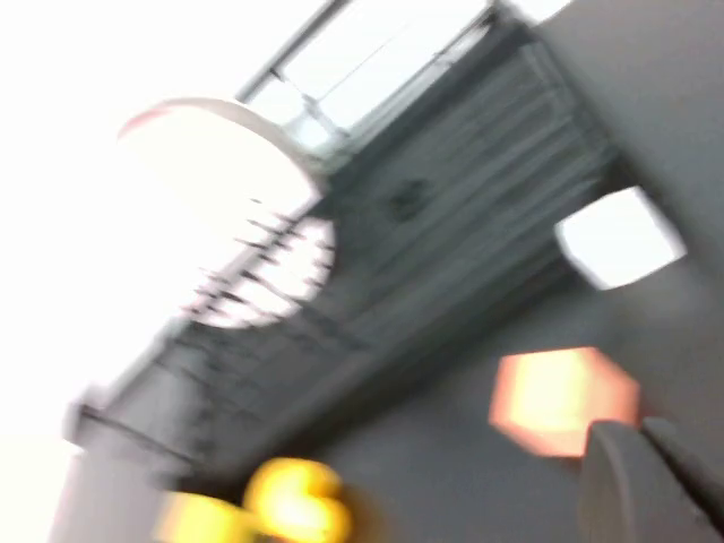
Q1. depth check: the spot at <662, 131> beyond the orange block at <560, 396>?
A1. Yes.

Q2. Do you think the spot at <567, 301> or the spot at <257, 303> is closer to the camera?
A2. spot at <567, 301>

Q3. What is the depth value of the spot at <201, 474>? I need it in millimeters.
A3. 512

